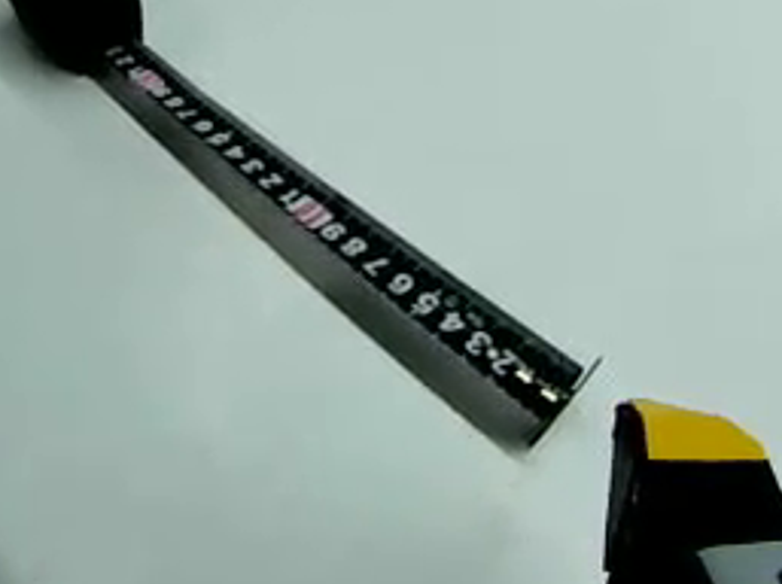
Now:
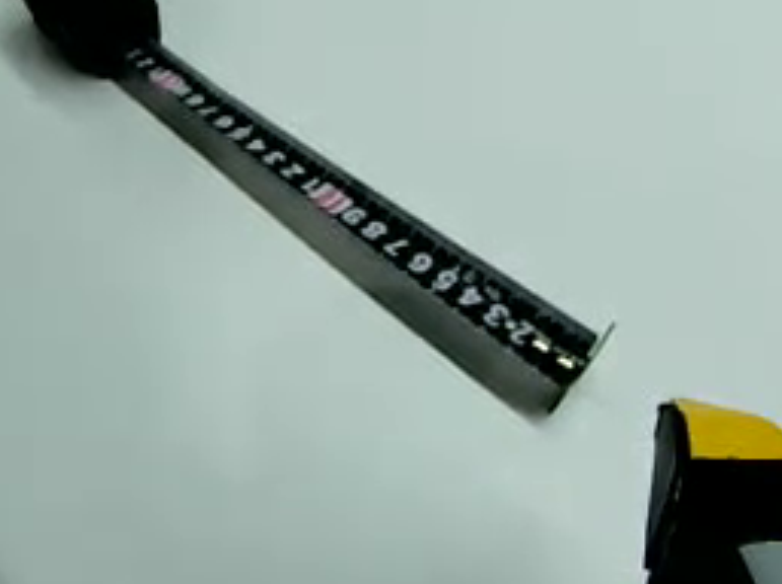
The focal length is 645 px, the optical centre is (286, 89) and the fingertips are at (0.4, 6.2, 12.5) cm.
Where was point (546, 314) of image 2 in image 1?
[531, 343]
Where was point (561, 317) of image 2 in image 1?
[546, 348]
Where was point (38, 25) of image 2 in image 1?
[18, 18]
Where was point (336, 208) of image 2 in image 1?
[315, 222]
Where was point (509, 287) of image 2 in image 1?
[493, 314]
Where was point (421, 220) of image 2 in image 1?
[403, 239]
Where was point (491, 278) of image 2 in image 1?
[474, 304]
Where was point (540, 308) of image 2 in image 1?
[524, 337]
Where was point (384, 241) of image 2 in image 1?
[364, 259]
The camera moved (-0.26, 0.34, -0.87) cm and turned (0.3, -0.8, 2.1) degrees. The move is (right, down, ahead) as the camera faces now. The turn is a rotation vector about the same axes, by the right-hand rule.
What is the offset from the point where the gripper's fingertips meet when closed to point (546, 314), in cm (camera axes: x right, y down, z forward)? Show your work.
Same point in image 1: (531, 343)
Lens distortion: too large to triangulate
Estimated depth ≈ 16.9 cm
Right of the camera ≈ 7.6 cm
Down from the camera ≈ 6.5 cm
From the fingertips = (right, down, depth) − fingertips = (7.6, 6.5, 16.9) − (0.4, 6.2, 12.5) = (7.2, 0.3, 4.4) cm
Would closing now pinch that exact spot? no
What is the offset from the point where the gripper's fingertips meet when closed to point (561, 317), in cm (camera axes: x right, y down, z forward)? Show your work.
Same point in image 1: (546, 348)
Lens distortion: large, but it mostly cancels out here
Corrected for the turn = (546, 348) rotated by (-0.3, 0.8, -2.1) degrees = (567, 344)
Shift in y = 344 − 317 = 27 px
Pixels from centre = 344 − 89 = 255 px
Depth = (focal length × move down − pixels from centre × move ahead) ÷ shift = (645 × 0.34 − 255 × (-0.87)) ÷ 27 = (219.3 − (-221.85)) ÷ 27 = 441.15 ÷ 27 = 16.3 cm
Right of the camera ≈ 7.8 cm
Down from the camera ≈ 6.5 cm
From the fingertips = (right, down, depth) − fingertips = (7.8, 6.5, 16.3) − (0.4, 6.2, 12.5) = (7.4, 0.3, 3.8) cm
Would closing now pinch that exact spot? no
